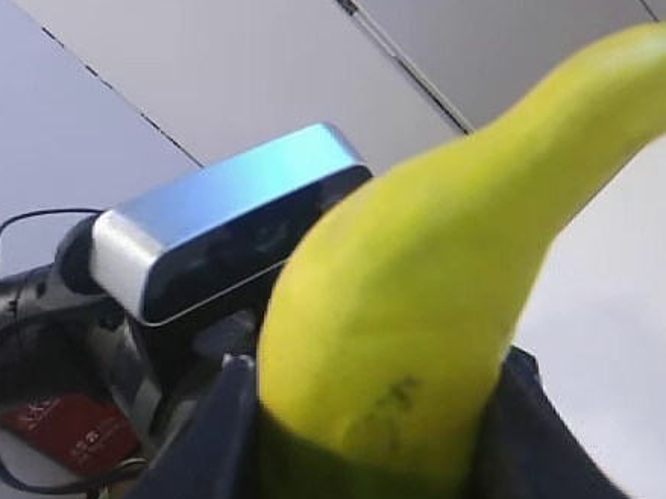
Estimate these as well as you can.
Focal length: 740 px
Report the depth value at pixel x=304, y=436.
8.8 centimeters

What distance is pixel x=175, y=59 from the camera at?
110.5 centimeters

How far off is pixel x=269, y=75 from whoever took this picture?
111.6 centimeters

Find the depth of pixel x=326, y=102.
113.7 centimeters

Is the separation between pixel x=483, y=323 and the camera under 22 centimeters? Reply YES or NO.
YES

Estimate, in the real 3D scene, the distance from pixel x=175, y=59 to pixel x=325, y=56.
22.1 centimeters

